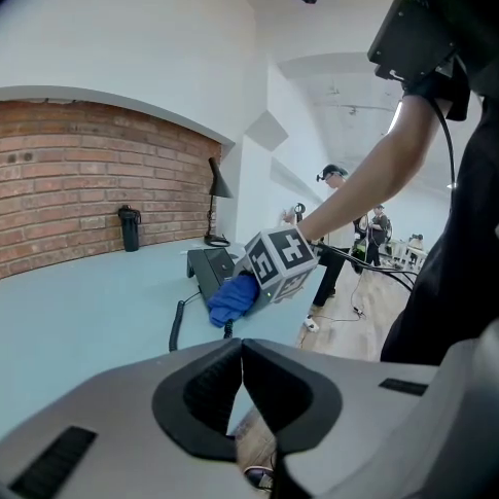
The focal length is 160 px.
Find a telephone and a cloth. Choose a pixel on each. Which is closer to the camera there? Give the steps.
Telephone: at (210, 265), depth ≈ 40.3 cm
Cloth: at (234, 298), depth ≈ 27.2 cm
Depths: 27.2 < 40.3
Closer to the camera: cloth
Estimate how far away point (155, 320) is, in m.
0.288
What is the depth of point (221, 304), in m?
0.275
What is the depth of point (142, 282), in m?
0.416
